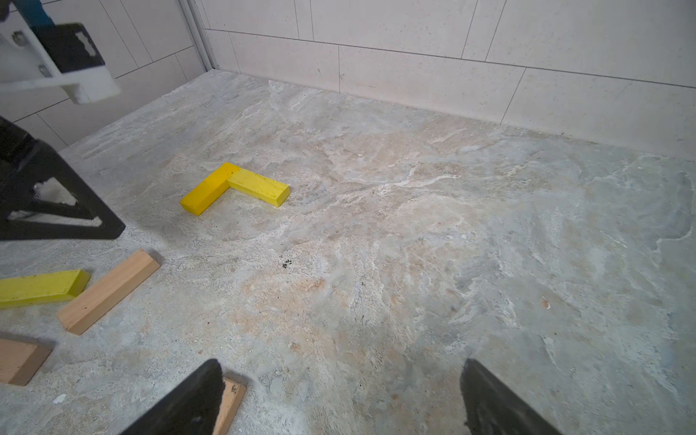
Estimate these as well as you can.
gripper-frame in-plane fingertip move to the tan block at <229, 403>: 3.3 inches to the left / 4.2 inches down
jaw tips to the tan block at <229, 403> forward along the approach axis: 1.9 inches
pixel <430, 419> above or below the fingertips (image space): below
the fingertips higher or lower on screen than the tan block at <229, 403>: higher
